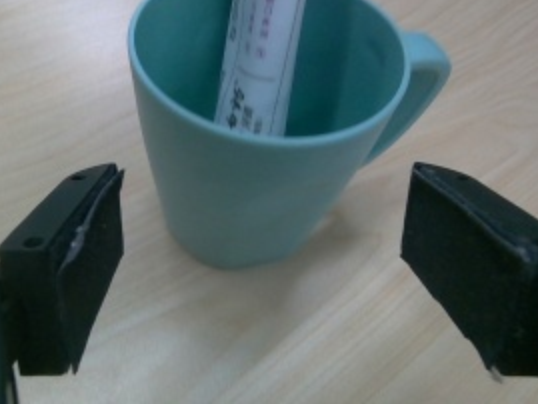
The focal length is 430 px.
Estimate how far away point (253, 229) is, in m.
0.155
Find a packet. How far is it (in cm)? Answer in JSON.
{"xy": [271, 27], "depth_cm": 13.3}
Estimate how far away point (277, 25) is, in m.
0.133
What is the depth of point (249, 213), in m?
0.143
